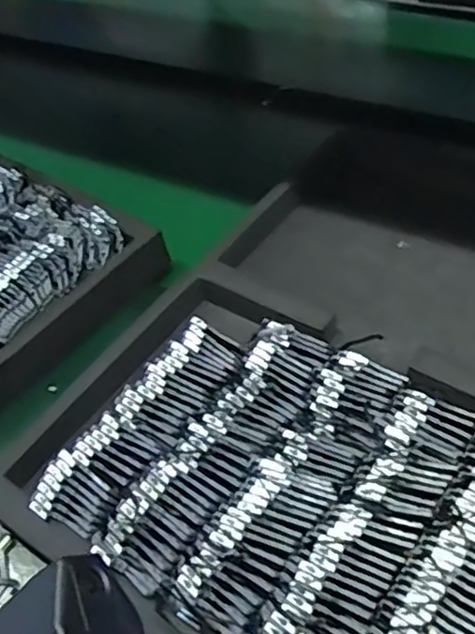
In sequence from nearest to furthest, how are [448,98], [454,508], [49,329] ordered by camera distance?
1. [454,508]
2. [49,329]
3. [448,98]

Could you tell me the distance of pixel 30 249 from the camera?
1.690 feet

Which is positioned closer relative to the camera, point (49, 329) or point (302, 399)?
point (302, 399)

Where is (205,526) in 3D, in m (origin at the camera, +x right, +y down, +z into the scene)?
(-0.016, 0.112, 0.341)

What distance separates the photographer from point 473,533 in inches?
11.96

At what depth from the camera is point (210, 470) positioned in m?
0.363

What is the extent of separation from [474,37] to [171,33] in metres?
0.534

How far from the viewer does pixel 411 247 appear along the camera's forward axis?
0.500 m

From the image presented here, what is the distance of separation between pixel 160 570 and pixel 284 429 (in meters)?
0.102

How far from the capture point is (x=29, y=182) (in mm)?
587

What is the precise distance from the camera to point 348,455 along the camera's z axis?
0.355 meters

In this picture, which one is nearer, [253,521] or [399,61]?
[253,521]

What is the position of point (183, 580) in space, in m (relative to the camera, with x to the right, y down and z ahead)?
(-0.027, 0.132, 0.321)

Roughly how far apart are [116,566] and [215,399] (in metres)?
0.114

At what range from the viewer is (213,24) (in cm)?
112.1

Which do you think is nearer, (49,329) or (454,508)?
(454,508)

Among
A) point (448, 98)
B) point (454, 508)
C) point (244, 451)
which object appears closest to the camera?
point (454, 508)

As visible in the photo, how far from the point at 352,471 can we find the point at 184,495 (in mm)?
94

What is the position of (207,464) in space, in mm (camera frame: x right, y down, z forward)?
(-16, 84, 365)

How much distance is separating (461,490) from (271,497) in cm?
9.9

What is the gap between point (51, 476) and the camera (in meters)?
0.367

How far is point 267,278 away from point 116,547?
228mm

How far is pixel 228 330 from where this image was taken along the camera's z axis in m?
0.488
